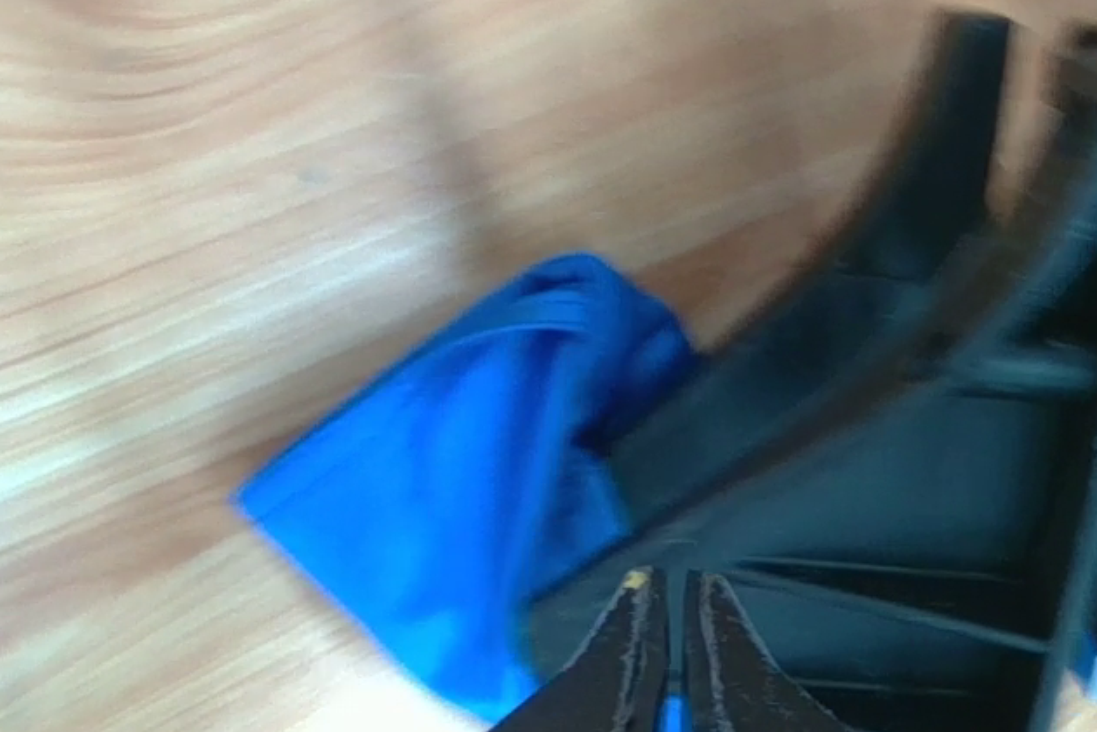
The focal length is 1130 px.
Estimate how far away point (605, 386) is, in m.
0.216
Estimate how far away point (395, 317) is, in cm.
21.0
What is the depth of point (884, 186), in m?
0.201
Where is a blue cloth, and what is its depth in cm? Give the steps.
Position in the image: (435, 503)
Opposite edges: (358, 620), (660, 305)
Span in pixels = √((660 - 358)² + (620 - 305)²) = 436 px
True span ≈ 8.3 cm
Depth = focal length × true span / span in pixels = 1130 × 8.3 / 436 = 21.5 cm
